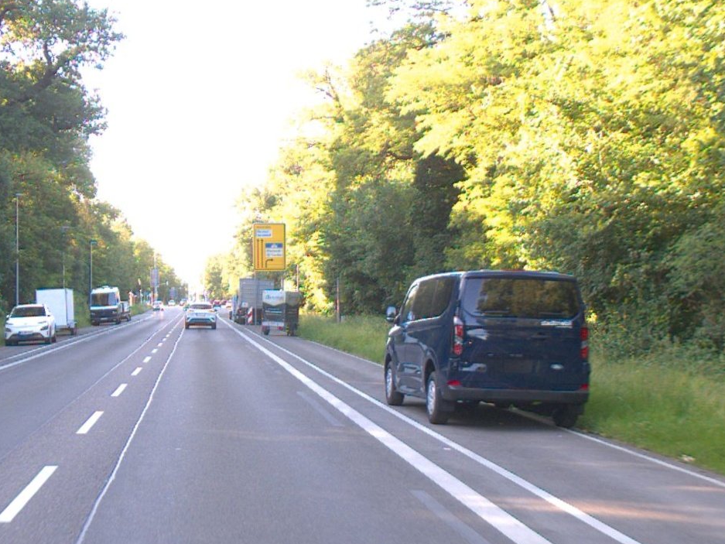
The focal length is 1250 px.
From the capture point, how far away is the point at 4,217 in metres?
75.9

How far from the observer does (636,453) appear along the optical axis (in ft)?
45.9

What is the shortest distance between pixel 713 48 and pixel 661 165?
12037 mm

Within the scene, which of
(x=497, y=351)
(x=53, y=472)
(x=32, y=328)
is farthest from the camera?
(x=32, y=328)

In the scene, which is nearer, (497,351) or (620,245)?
(497,351)

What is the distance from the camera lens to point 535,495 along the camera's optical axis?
34.7 feet

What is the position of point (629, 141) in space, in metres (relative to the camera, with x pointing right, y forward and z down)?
(7.08, 34.49, -3.33)

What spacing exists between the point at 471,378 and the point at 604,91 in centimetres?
1536

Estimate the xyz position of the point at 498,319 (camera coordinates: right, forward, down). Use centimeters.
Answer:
(172, 1615, 58)

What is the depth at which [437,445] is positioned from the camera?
14.3 meters

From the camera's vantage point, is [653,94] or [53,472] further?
[653,94]

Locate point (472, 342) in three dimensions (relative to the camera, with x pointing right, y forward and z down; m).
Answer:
(1.38, 16.13, 0.86)

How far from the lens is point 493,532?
8789 millimetres

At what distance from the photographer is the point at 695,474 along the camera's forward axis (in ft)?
40.8

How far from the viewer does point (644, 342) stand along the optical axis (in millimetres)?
29712

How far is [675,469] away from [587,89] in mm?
21546

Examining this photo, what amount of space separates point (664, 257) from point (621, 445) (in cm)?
1513

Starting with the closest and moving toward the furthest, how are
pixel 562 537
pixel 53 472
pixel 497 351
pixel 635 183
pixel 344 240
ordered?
pixel 562 537
pixel 53 472
pixel 497 351
pixel 635 183
pixel 344 240

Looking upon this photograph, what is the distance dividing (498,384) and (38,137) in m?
48.8

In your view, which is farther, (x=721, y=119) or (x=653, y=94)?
(x=653, y=94)

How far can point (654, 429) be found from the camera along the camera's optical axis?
1523 centimetres

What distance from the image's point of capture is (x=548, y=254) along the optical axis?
3370 centimetres

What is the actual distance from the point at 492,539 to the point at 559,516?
120 centimetres
